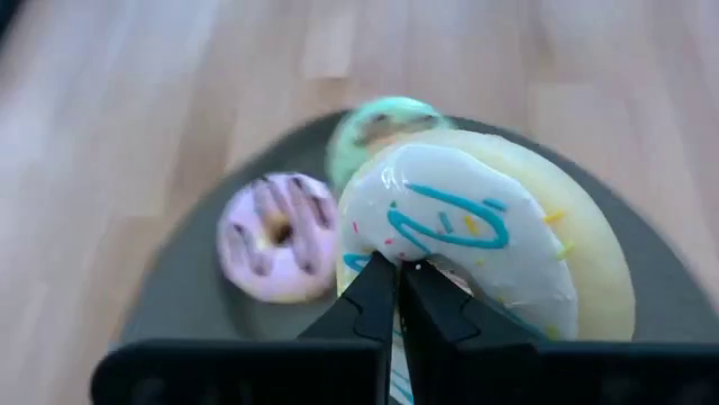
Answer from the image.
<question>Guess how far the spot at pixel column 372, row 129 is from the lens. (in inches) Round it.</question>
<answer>The spot at pixel column 372, row 129 sits about 9 inches away.</answer>
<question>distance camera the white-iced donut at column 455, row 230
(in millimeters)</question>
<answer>Roughly 89 millimeters from the viewpoint.</answer>
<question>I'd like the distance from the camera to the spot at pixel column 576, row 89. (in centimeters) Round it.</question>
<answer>The spot at pixel column 576, row 89 sits about 26 centimeters away.</answer>
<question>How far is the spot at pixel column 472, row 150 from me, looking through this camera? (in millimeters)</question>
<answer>Approximately 90 millimeters.</answer>
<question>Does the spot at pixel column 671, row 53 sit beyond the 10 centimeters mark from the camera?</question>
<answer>Yes.</answer>
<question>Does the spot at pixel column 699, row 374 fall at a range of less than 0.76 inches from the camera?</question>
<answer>No.</answer>
